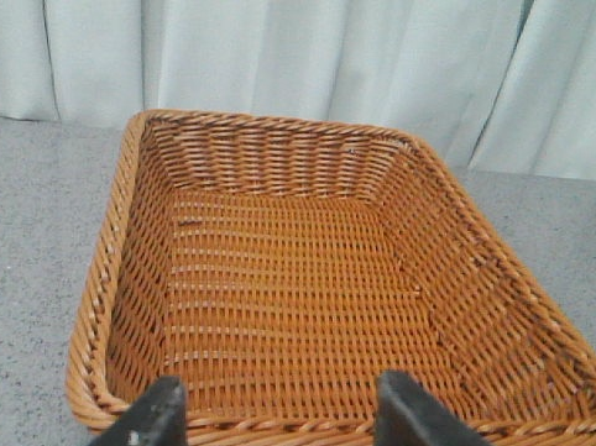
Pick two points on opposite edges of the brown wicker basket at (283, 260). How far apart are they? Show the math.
Physical span ≈ 24.6 cm
Opposite edges: (84, 290), (563, 314)
Span in pixels = √((563 - 84)² + (314 - 290)²) = 480 px
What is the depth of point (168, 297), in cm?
37.9
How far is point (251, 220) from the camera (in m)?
0.471
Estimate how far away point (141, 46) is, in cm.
57.0
